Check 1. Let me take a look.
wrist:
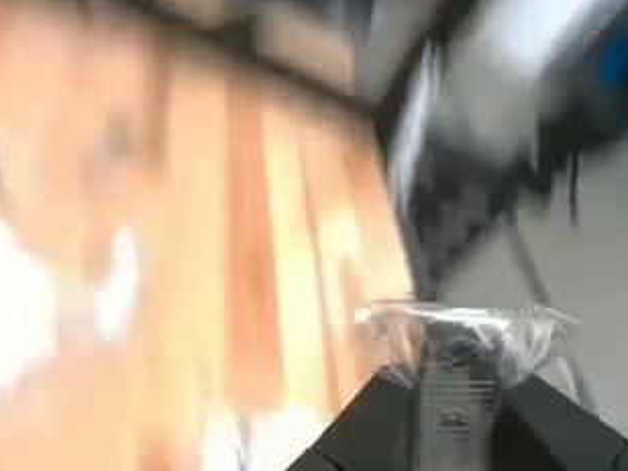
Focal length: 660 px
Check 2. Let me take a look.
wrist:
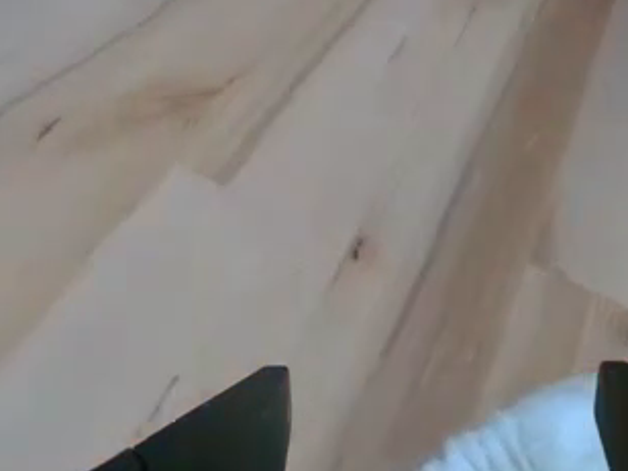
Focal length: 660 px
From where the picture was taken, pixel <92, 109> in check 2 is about 10 inches away.
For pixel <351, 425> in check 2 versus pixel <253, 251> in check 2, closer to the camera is pixel <351, 425> in check 2.
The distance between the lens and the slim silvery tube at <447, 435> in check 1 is 4 inches.
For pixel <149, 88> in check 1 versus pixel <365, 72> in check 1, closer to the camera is pixel <149, 88> in check 1.
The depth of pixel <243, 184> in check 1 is 22 inches.
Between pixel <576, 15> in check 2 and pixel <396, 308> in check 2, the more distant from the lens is pixel <576, 15> in check 2.
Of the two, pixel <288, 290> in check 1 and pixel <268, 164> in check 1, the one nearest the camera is pixel <288, 290> in check 1.
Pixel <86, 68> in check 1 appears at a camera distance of 22 inches.
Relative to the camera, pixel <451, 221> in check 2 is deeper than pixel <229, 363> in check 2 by 2 inches.
